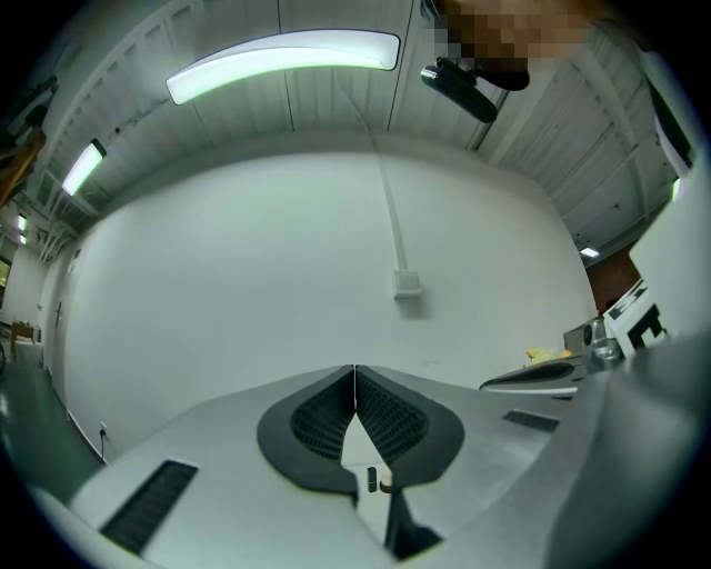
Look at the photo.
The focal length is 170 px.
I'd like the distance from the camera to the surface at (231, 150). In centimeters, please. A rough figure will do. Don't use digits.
eighty-six centimetres
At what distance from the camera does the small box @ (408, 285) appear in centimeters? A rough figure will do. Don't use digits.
fifty-four centimetres
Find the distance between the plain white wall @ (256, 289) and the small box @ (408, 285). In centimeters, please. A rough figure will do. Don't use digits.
fifty-two centimetres
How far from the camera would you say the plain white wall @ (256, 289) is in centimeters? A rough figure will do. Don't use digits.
fifty-four centimetres
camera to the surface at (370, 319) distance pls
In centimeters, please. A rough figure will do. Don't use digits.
fifty-three centimetres
